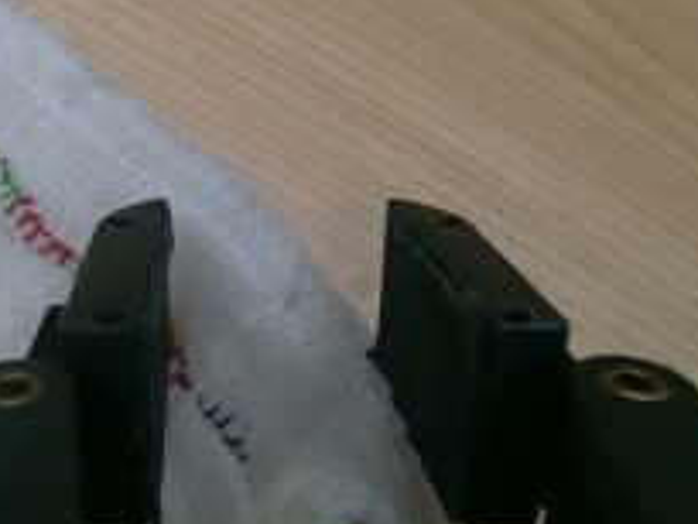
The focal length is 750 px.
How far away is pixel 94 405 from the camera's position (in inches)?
2.63

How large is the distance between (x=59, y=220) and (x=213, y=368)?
0.028 m

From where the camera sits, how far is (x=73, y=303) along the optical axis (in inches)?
2.72

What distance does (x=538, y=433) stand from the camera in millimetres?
75

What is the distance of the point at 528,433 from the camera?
0.075 meters

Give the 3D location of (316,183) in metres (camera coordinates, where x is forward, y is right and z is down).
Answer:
(0.127, -0.006, -0.013)

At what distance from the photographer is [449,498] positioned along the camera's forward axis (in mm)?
81

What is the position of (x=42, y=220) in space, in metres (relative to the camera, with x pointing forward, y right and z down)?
(0.093, -0.040, -0.005)

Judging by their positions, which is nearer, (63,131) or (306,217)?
(63,131)

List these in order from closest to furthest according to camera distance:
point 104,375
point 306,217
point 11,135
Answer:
point 104,375
point 11,135
point 306,217

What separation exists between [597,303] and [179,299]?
0.241 ft

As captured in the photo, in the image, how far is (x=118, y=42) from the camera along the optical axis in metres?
0.126

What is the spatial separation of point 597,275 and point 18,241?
0.095m

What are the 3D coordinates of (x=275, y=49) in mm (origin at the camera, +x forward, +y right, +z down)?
(134, -14, -39)

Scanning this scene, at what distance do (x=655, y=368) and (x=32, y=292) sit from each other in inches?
2.73

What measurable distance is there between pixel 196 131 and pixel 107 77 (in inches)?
0.70

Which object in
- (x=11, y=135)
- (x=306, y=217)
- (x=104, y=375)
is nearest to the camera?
(x=104, y=375)

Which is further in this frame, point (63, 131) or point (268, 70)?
point (268, 70)

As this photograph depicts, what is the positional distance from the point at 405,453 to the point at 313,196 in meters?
0.048

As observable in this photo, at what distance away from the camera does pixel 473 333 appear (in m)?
0.074

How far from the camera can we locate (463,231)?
9.0cm

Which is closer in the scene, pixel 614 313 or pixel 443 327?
pixel 443 327

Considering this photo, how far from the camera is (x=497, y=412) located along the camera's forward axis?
0.074 metres
